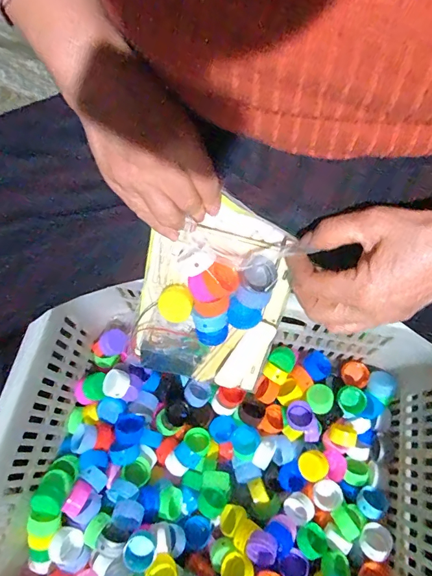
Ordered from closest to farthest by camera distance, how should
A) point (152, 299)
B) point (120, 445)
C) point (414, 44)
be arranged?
point (414, 44)
point (152, 299)
point (120, 445)

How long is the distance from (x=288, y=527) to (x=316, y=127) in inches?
16.42

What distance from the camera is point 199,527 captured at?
46.7cm

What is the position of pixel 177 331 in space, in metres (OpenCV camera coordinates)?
(-0.038, 0.042, 0.395)

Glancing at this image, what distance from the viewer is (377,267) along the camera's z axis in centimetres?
26.8

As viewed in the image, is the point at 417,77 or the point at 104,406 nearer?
the point at 417,77

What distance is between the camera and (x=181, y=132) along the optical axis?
0.866 ft

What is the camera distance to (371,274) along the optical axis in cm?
27.0

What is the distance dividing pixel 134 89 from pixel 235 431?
394 mm

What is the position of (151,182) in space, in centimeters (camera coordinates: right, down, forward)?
(-4.5, -7.3, 28.0)

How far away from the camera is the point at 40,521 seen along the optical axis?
411 mm

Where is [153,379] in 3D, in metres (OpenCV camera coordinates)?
(-0.078, 0.113, 0.500)

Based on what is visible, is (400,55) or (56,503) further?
(56,503)

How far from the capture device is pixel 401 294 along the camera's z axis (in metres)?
0.267

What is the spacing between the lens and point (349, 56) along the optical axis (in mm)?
179

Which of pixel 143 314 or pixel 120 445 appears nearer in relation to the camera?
pixel 143 314

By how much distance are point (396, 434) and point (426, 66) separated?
41.4 cm

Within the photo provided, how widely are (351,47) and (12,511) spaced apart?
463 mm

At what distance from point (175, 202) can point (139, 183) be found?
0.096 ft

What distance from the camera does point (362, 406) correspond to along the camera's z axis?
49.5 centimetres

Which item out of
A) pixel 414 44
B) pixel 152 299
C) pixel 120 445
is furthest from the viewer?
pixel 120 445

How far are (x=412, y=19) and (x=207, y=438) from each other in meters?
0.447

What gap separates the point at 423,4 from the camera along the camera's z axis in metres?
0.158
